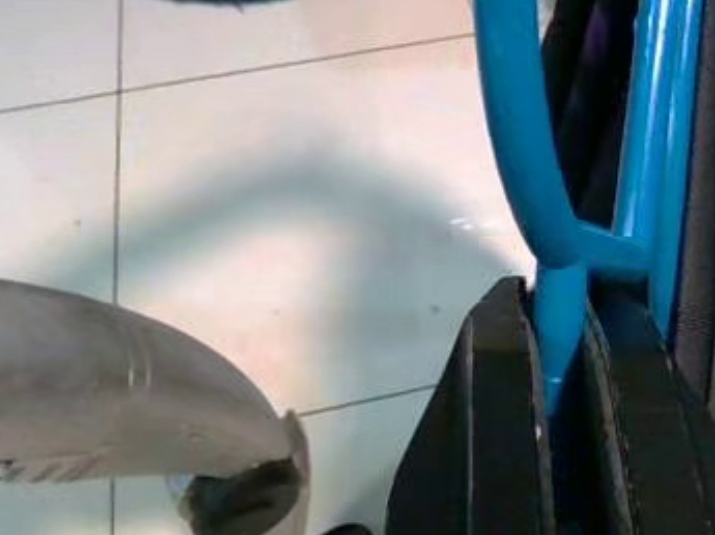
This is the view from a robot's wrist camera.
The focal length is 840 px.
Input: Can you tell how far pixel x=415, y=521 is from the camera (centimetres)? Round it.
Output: 7 centimetres
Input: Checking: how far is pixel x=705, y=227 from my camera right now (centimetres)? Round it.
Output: 11 centimetres
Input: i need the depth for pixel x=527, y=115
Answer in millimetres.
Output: 77 millimetres
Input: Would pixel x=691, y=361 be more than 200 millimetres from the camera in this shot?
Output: no
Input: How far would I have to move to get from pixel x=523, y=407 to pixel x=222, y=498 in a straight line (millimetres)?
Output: 552 millimetres
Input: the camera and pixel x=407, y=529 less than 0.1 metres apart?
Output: yes
